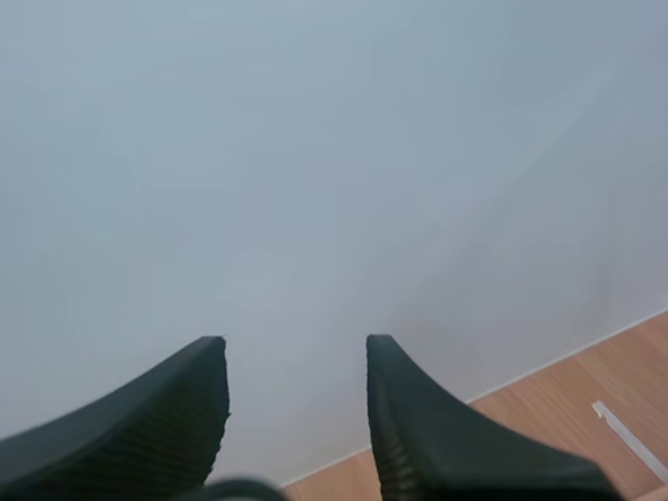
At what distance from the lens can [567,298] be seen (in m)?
0.45

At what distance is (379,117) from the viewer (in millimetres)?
264

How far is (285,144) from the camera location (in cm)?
25.6

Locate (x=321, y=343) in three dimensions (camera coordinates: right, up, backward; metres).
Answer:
(-0.010, -0.075, -0.367)

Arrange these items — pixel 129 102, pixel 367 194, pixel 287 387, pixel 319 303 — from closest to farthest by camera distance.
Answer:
pixel 129 102 < pixel 367 194 < pixel 319 303 < pixel 287 387

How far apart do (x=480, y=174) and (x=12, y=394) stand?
346 millimetres

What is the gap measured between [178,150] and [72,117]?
0.05m

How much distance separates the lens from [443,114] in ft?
0.91

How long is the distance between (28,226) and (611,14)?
1.184 feet

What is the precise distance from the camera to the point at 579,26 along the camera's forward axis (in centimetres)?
27.0

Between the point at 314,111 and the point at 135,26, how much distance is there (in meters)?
0.10

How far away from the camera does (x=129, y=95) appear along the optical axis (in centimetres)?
21.5

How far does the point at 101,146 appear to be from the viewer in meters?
0.22

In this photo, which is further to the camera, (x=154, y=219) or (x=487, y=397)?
(x=487, y=397)

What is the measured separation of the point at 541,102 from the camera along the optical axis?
0.968 ft

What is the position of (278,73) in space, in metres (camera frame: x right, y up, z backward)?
(-0.028, 0.091, -0.231)

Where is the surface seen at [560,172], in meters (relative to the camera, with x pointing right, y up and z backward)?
(0.174, 0.060, -0.339)

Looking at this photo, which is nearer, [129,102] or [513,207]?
[129,102]

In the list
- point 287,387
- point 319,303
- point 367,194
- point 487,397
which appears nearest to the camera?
point 367,194

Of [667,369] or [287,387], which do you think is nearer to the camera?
[287,387]

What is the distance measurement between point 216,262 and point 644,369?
18.37 inches

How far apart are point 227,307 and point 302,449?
0.21 meters

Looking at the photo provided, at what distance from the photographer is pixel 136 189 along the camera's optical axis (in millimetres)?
243
